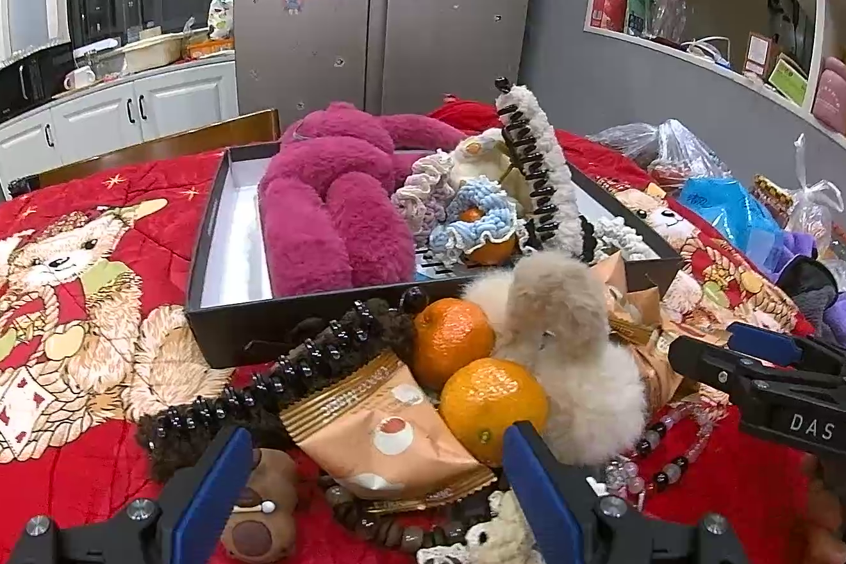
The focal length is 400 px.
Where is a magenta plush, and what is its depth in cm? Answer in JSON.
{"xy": [373, 229], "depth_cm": 18.9}
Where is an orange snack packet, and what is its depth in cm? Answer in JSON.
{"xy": [373, 429], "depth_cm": 12.0}
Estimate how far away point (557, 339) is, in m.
0.13
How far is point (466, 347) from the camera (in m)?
0.16
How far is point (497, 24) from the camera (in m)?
0.94
